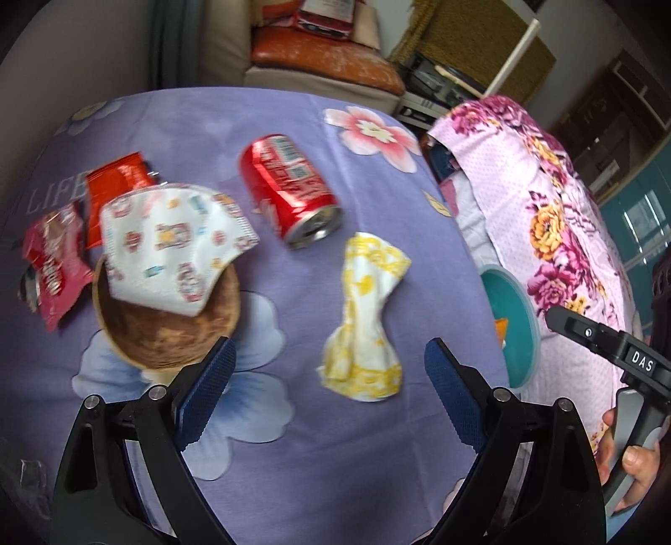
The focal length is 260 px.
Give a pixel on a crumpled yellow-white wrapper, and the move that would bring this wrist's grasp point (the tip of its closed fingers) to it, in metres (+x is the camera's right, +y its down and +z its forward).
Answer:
(369, 319), offset (0.031, -0.001, 0.055)

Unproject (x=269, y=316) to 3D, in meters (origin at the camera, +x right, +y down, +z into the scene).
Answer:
(-0.043, 0.032, 0.185)

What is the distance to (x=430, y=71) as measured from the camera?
1202mm

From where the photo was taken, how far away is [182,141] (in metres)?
0.224

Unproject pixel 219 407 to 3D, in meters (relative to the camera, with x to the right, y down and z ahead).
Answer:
(-0.072, 0.089, 0.144)

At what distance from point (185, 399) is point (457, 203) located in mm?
731

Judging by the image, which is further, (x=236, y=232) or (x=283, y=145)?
(x=283, y=145)

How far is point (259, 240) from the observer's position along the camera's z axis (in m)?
0.208

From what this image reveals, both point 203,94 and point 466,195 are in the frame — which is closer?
point 203,94

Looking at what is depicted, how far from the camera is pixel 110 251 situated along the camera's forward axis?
121 mm

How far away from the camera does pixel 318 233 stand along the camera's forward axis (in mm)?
215

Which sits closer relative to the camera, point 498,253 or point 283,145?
point 283,145

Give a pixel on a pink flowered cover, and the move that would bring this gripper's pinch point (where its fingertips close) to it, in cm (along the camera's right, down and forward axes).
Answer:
(545, 210), offset (47.3, -17.2, 26.8)

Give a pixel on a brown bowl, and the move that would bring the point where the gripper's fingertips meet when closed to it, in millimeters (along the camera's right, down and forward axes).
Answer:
(168,331), offset (-111, 6, 21)

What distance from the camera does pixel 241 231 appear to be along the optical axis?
17.0 centimetres

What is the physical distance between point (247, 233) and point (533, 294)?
0.565 meters

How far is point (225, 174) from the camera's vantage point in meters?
0.225

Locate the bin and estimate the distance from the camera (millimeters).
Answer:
(516,319), 421 millimeters

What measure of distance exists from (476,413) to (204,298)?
159 mm

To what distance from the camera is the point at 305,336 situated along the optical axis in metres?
0.187

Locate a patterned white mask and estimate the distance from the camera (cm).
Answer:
[172, 247], 14.5 cm

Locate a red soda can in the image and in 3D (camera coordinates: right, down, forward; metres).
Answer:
[289,189], at (-0.028, -0.062, 0.181)

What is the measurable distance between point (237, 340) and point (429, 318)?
17.3 centimetres
